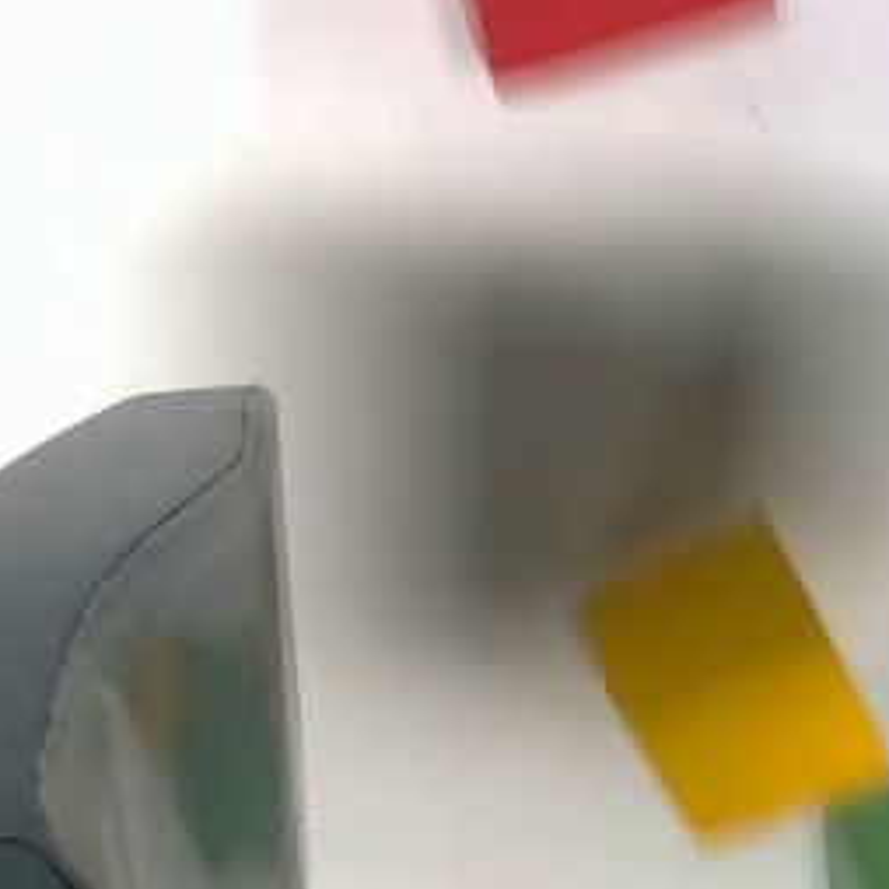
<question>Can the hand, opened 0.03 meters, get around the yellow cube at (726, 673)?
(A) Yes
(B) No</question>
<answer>(B)</answer>
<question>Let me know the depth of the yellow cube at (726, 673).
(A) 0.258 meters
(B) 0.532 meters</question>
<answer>(A)</answer>
